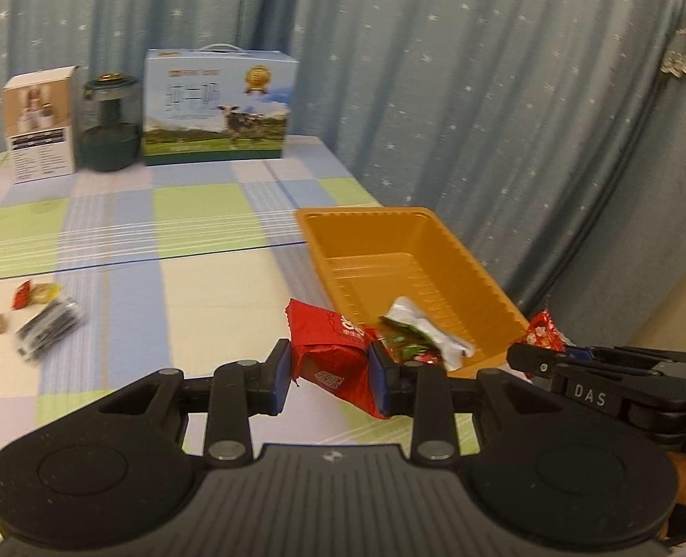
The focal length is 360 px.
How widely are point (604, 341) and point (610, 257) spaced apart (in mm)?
306

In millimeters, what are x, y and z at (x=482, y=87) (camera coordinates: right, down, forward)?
(399, -534, 852)

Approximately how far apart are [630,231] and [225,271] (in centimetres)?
113.1

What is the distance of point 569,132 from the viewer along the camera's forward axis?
2.827 ft

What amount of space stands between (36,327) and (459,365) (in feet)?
1.461

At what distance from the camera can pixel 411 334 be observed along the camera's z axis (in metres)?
0.393

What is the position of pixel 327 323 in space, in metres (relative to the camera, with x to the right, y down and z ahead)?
(-0.007, 0.020, 0.156)

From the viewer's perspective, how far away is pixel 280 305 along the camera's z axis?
0.405m

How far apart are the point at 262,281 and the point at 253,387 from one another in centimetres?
33.8

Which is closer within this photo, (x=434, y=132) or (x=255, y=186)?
(x=255, y=186)

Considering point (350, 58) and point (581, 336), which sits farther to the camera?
point (581, 336)

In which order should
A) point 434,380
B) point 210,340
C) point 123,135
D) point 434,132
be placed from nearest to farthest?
point 434,380, point 210,340, point 123,135, point 434,132

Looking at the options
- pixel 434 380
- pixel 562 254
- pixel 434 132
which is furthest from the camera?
pixel 562 254

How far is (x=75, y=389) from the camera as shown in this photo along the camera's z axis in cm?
25.4

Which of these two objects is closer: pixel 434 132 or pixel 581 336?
pixel 434 132

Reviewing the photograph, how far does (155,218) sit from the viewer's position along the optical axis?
0.456m

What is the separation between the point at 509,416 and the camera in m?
0.071

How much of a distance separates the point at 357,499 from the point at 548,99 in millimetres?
1146

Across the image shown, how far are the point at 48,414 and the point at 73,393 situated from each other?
3.4cm

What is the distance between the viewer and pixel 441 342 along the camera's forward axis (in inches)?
15.01

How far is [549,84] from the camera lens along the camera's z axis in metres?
0.809

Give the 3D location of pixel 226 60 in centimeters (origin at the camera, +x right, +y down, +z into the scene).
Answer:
(-19.6, -36.6, 50.0)

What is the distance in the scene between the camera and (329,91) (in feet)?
2.606
